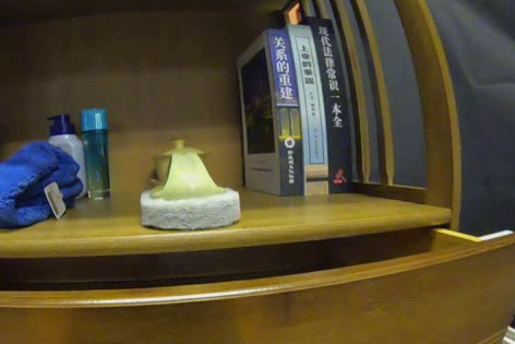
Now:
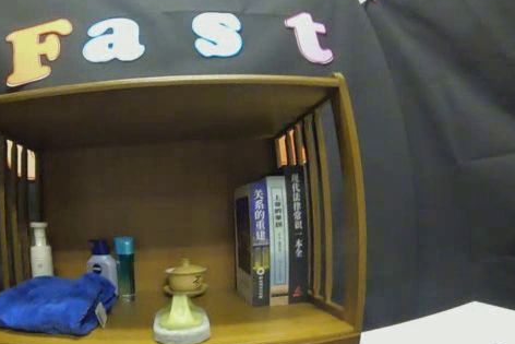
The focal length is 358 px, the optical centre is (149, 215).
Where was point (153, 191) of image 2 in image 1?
[132, 63]
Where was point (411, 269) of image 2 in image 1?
hidden
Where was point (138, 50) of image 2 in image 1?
out of view
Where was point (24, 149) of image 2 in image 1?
out of view
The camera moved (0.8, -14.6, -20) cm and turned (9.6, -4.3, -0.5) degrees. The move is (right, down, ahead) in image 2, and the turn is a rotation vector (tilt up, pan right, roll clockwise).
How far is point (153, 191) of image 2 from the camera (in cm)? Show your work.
Same point in image 1: (132, 63)
Lens distortion: too large to triangulate
Depth ≈ 83.4 cm
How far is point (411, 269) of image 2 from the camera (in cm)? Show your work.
Same point in image 1: hidden, so can't triangulate
Depth ≈ 109.8 cm
